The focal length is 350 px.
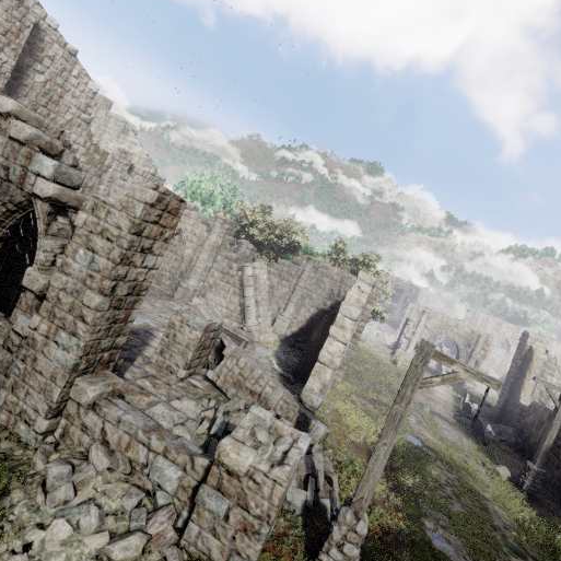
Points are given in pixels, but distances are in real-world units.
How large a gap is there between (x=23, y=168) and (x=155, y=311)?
11015 mm

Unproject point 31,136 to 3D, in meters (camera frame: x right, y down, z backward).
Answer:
(-5.89, -3.45, -8.24)

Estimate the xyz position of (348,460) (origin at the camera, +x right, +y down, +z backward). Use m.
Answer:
(2.11, 5.51, -11.20)

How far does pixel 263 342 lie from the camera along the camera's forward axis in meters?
21.1

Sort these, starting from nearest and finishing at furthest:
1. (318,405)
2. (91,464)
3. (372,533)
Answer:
(91,464), (372,533), (318,405)

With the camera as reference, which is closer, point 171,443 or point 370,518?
point 171,443

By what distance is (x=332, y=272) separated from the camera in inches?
1001

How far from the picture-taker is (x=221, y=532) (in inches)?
246

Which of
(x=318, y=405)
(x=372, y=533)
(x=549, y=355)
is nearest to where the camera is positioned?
(x=372, y=533)

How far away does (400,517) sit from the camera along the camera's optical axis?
32.3 ft

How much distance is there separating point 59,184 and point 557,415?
20.0 metres

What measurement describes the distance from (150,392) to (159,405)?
0.66 metres

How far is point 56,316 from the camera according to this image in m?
7.39

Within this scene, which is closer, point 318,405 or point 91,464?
point 91,464

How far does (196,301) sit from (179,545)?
16437mm

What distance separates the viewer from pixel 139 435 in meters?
7.08

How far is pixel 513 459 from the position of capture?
759 inches

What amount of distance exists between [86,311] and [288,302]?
19111 millimetres

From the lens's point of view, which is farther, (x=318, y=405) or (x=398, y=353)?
(x=398, y=353)

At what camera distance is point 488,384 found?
21.0 ft

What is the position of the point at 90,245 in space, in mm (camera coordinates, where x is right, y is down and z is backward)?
(-3887, -748, -7273)

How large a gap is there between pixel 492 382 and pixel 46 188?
10039 mm

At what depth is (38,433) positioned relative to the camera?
7298mm
